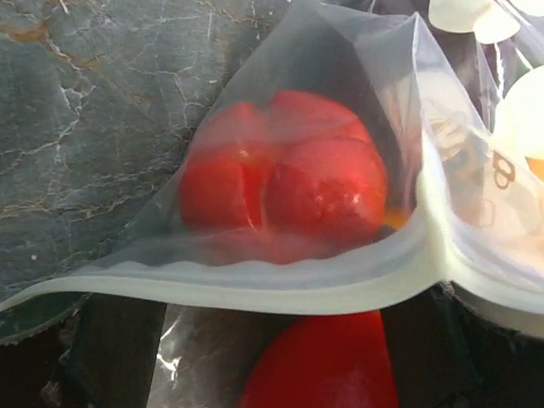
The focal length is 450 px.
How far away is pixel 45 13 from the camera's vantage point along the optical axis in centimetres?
12.4

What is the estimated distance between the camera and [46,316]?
81mm

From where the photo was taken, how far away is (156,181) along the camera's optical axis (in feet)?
0.492

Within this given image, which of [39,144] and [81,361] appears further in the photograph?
[39,144]

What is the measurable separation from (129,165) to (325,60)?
81mm

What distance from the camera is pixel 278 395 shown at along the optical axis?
0.151 metres

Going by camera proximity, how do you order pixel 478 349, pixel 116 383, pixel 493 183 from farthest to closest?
pixel 493 183 → pixel 116 383 → pixel 478 349

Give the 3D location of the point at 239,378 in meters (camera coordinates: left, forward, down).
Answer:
(0.013, 0.179, 0.068)

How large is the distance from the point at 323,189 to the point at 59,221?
77 millimetres

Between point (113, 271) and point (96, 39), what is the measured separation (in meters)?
0.073

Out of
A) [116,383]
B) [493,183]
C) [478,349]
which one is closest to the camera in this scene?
[478,349]

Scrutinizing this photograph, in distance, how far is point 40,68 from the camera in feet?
0.409

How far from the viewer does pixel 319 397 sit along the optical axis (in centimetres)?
14.2

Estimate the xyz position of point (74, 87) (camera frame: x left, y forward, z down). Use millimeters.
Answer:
(58, 131, -34)

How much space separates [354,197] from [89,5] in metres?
0.097

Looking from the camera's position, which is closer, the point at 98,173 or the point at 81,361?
the point at 81,361

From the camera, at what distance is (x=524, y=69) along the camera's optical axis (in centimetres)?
13.4

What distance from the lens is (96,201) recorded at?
138mm

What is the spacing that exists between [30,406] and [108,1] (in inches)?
4.56

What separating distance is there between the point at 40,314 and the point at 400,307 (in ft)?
0.266

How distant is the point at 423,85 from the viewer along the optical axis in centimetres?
12.4

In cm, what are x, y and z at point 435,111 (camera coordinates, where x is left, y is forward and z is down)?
(-4.5, 12.1, -2.6)

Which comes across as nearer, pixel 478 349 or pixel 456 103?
pixel 478 349
